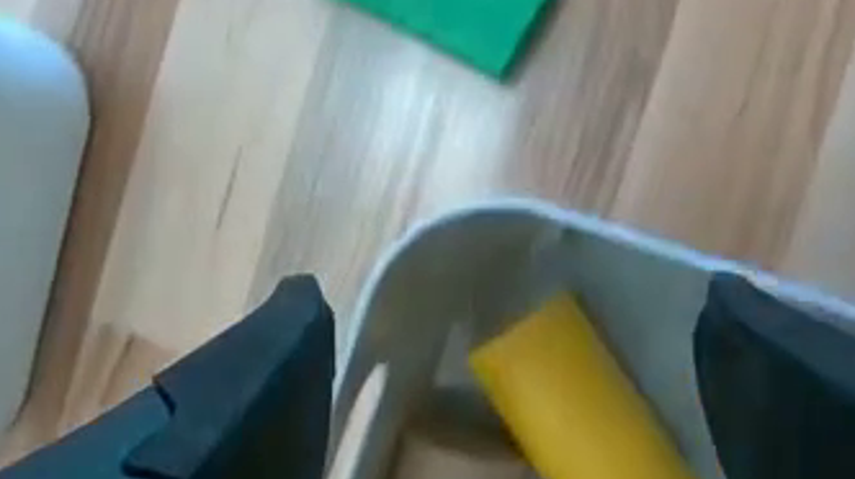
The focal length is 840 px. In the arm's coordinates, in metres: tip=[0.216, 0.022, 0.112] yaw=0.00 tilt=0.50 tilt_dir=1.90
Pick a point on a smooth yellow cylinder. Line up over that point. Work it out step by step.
Smooth yellow cylinder: pixel (578, 415)
Spot straight below the gripper: (543, 303)
Error right in the image ≈ 0.008 m
Error up in the image ≈ -0.025 m
Image right, in the arm's axes = (cos(yaw), sin(yaw)) = (cos(0.00), sin(0.00)) = (1.000, 0.000)
Image up, in the arm's axes = (-sin(yaw), cos(yaw)) = (0.000, 1.000)
Move = error right · image right + error up · image up = 0.008 · (1.000, 0.000) + (-0.025) · (0.000, 1.000) = (0.008, -0.025) m
Target = tip + move = (0.216, 0.022) + (0.008, -0.025) = (0.224, -0.003) m
Length of the move = √(0.008² + (-0.025)²) = 0.026 m
Lined up before the move (within 0.02 m)? 0.026 ≥ 0.02, so no
